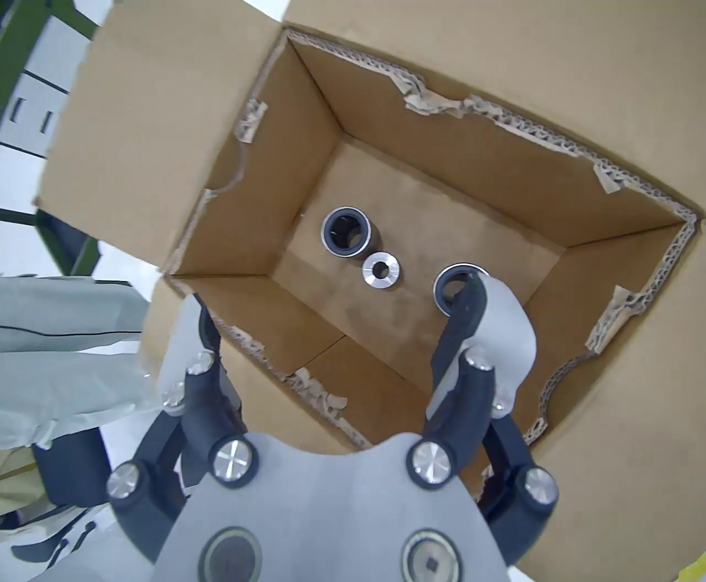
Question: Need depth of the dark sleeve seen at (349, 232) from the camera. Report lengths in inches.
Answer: About 11 in.

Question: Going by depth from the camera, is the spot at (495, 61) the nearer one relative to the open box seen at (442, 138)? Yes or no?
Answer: Yes.

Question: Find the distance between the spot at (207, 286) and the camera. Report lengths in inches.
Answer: About 10 in.

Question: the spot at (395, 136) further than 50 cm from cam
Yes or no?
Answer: No.

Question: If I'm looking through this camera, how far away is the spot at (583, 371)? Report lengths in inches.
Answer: About 6 in.

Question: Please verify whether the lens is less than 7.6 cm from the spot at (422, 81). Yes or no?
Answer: No.

